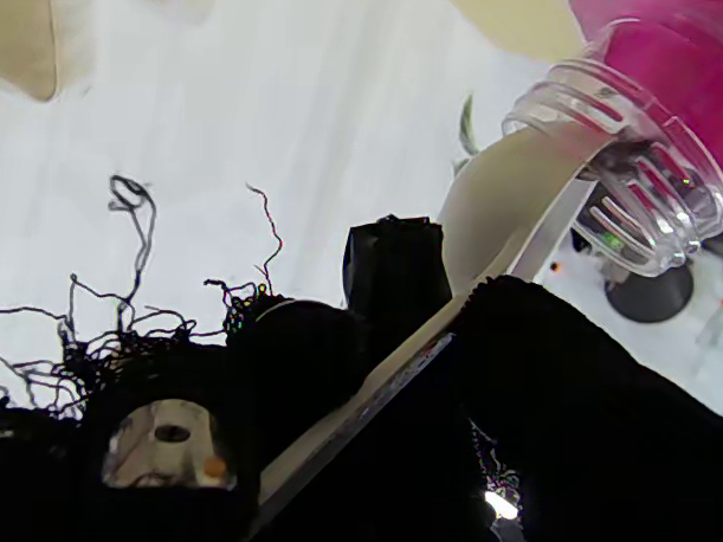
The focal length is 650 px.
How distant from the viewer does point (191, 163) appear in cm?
55.6

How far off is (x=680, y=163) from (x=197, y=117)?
0.453m

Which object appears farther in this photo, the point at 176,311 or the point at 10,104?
the point at 176,311

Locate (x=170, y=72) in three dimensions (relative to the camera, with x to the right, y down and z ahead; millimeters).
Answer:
(-155, -160, 512)

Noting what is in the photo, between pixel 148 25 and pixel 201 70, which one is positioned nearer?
pixel 148 25

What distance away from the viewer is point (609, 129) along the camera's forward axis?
158 millimetres

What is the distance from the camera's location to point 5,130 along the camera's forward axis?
0.419 metres

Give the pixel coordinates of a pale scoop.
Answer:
(485, 201)

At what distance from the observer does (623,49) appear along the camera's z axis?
0.560ft

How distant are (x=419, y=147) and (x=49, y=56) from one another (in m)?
0.509

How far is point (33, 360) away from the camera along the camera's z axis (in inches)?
19.40

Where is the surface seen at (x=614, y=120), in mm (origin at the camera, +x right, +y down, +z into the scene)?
(59, -35, 161)

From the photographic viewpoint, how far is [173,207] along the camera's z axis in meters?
0.557

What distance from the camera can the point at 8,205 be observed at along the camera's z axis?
1.431 feet

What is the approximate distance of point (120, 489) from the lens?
55 millimetres

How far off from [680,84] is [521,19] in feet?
2.176

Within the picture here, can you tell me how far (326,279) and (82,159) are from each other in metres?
0.359

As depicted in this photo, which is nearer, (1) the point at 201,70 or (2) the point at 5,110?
(2) the point at 5,110
